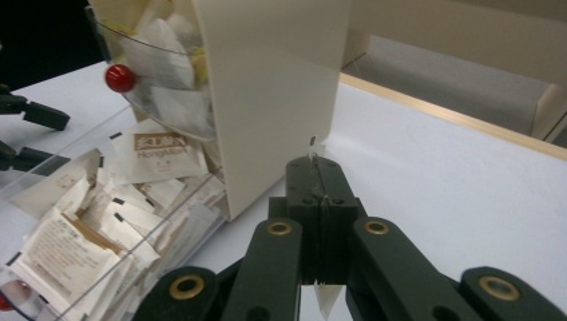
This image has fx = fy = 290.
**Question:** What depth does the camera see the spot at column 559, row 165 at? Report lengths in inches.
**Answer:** 13.4 in.

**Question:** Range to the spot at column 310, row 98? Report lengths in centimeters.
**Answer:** 25.6 cm.

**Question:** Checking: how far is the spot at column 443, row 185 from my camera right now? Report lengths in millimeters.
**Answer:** 308 mm.

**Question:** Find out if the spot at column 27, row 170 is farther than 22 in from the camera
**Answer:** Nope.

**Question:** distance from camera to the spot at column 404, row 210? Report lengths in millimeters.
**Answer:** 282 mm.

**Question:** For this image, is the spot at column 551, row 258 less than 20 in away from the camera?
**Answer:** Yep.

